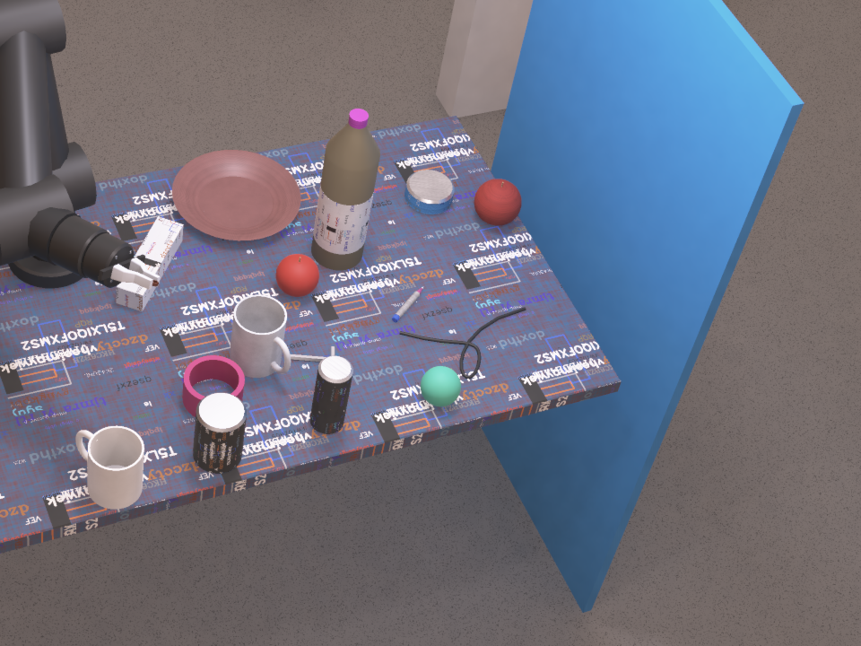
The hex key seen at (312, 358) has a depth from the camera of 9 feet.
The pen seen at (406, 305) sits 9 feet from the camera.
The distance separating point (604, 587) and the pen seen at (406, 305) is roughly 3 feet.
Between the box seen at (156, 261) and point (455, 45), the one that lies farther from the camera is point (455, 45).
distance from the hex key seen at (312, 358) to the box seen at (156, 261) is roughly 1 foot
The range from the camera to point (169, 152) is 13 feet.
